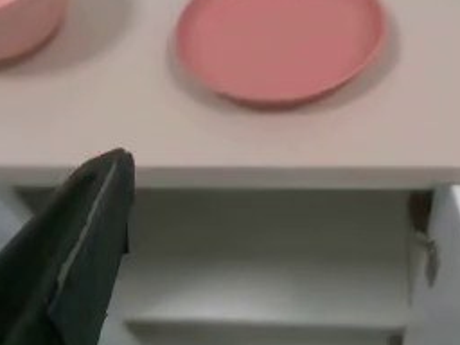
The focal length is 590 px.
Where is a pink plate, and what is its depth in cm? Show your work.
Pixel: (283, 24)
Edge pixels: (176, 32), (383, 32)
Apparent span = 383 − 176 = 207 px
Physical span ≈ 17.2 cm
Depth = focal length × physical span / apparent span = 590 × 17.2 / 207 = 49.0 cm
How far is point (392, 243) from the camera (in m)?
0.796
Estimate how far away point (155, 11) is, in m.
0.542
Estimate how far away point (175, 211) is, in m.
0.854
